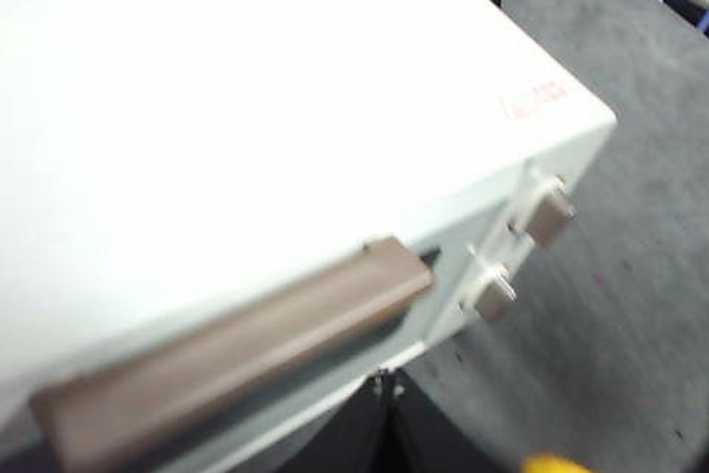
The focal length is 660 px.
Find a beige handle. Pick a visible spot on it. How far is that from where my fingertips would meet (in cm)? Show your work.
Where the fingertips would meet: at (393, 416), depth ≈ 12.3 cm
Beige handle: at (104, 417), depth ≈ 18.8 cm
Forward = object depth − fingertip depth = 18.8 − 12.3 = 6.5 cm
Right of the fingertips ≈ -8.1 cm
Down from the fingertips ≈ 1.6 cm
Distance = √(forward² + right² + down²) = √(6.5² + (-8.1)² + 1.6²) = 10.5 cm
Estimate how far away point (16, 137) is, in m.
0.227
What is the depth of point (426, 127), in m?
0.287
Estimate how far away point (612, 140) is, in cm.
68.4
